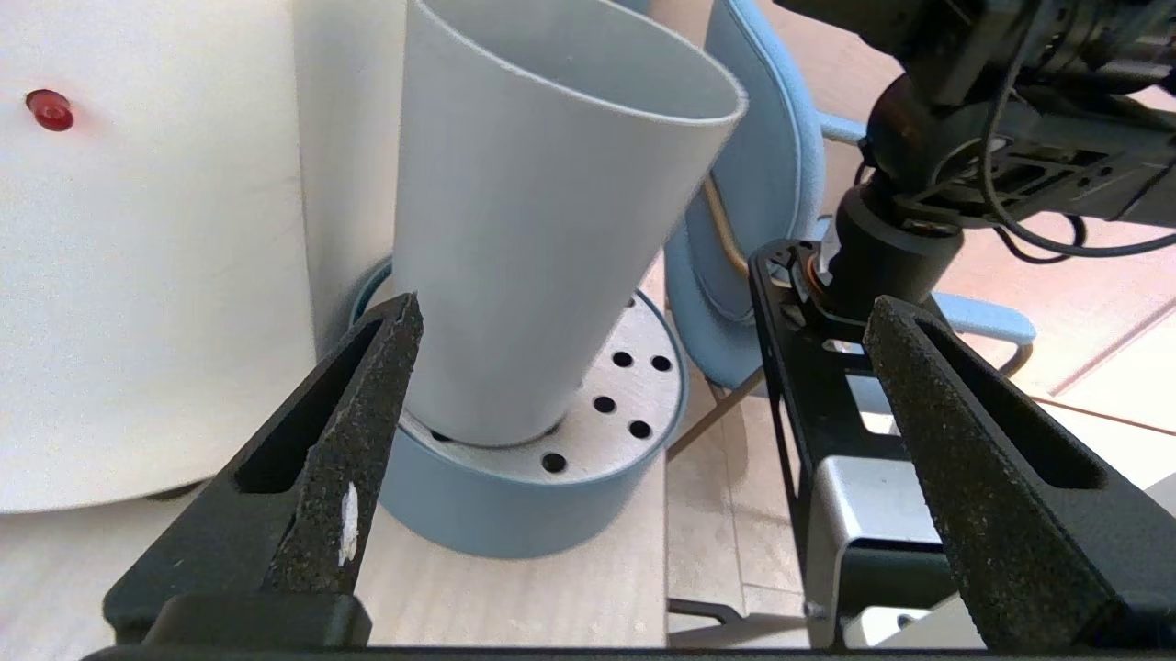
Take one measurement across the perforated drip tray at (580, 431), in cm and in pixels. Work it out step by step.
Actual size ≈ 11.2 cm
Endpoints: (405, 525), (688, 375)
Size in the image = √((688 - 405)² + (525 - 375)²) = 320 px
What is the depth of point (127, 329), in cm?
13.6
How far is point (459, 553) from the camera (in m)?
0.204
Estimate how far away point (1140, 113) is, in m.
0.341
